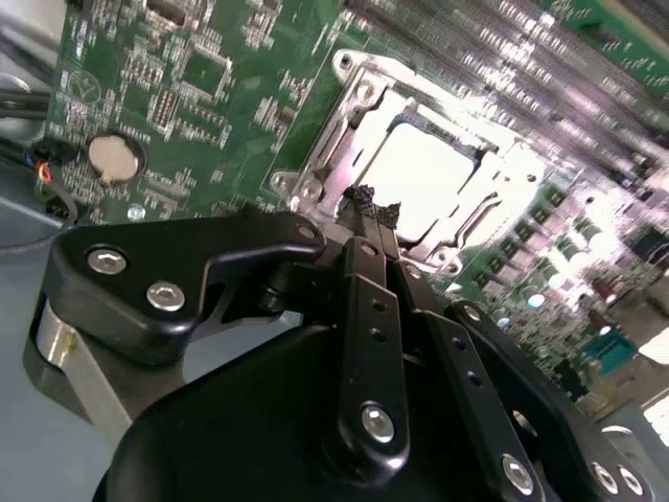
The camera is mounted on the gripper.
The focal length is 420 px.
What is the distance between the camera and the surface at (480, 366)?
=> approx. 3.5 inches
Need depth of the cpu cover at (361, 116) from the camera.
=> approx. 6.4 inches
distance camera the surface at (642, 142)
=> approx. 6.6 inches
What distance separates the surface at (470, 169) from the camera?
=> approx. 6.7 inches
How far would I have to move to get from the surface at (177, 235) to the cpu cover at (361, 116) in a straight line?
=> approx. 3.9 inches
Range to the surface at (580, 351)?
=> approx. 9.3 inches
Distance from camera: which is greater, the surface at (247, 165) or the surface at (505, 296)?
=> the surface at (505, 296)
